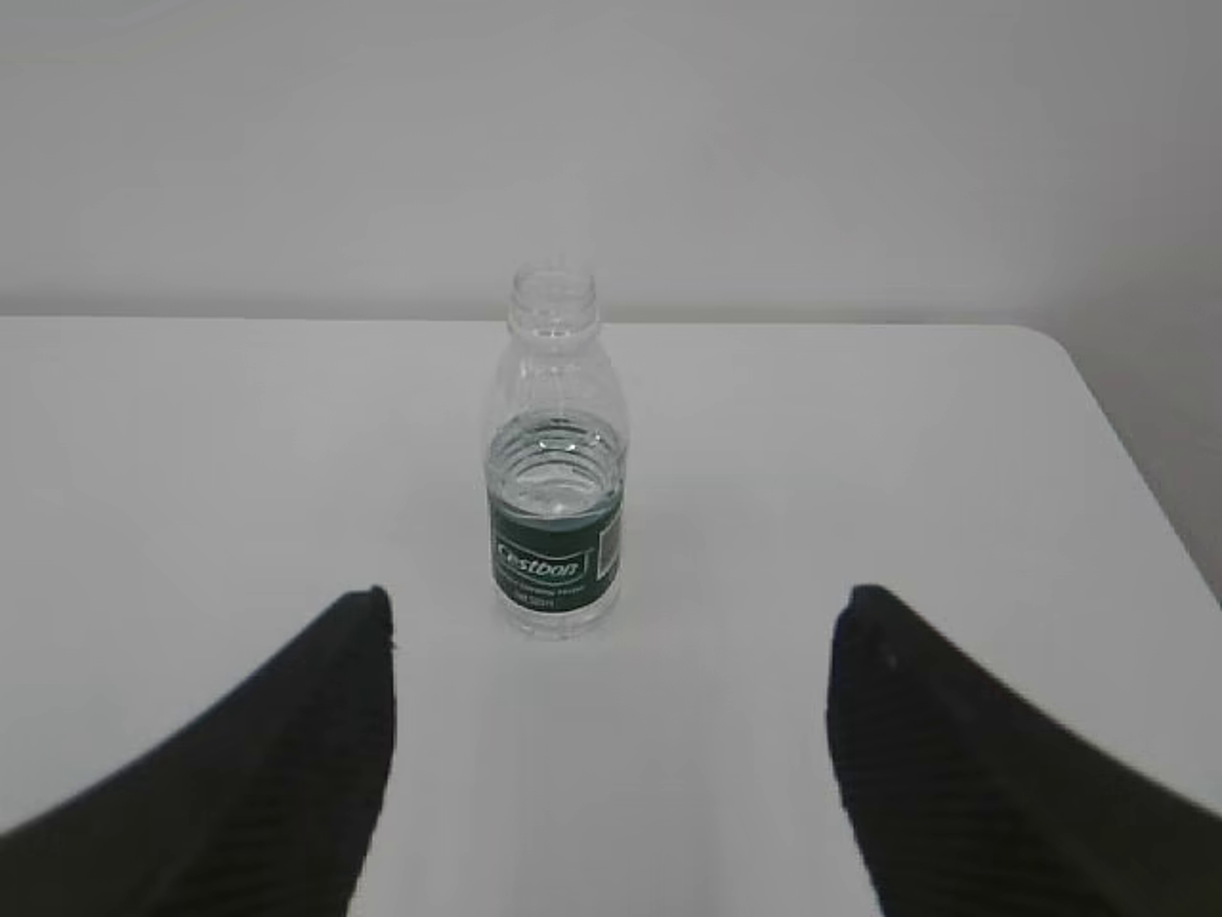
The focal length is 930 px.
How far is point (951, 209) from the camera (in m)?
0.58
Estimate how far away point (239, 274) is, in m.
0.60
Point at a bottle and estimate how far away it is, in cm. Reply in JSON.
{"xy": [556, 480], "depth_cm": 36.9}
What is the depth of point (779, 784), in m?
0.38
